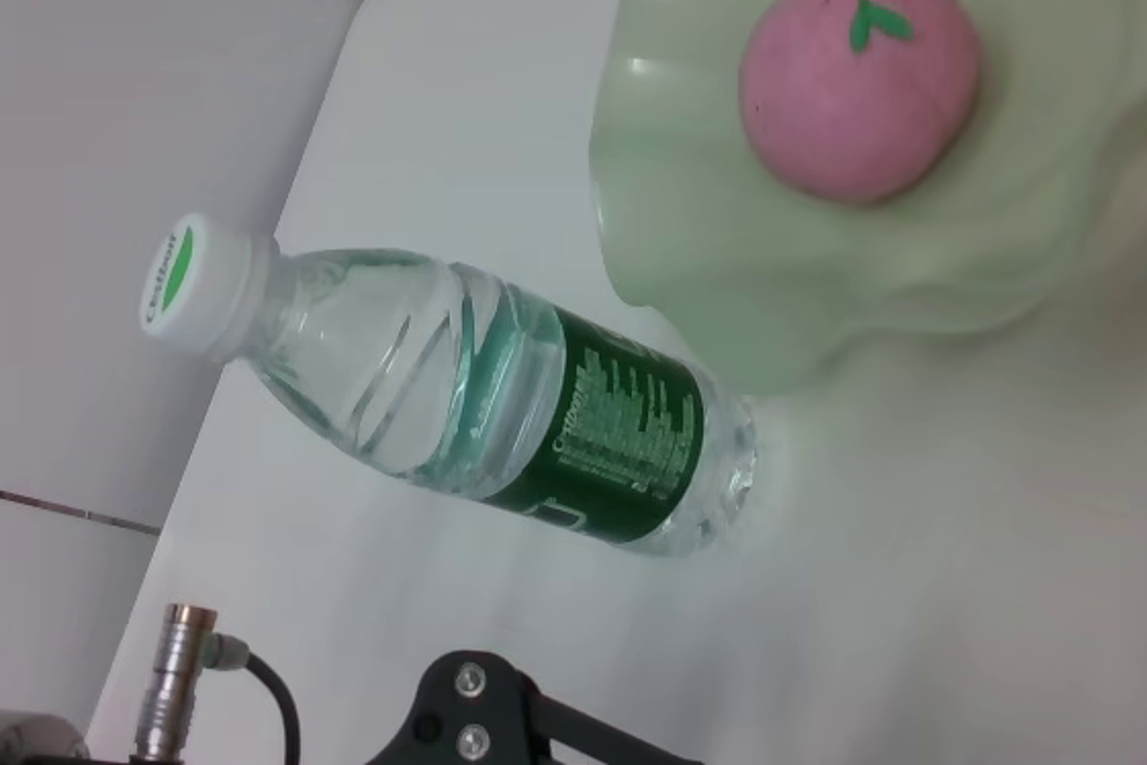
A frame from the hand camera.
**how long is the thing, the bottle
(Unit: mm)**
178

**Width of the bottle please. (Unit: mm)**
58

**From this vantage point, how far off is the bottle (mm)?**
313

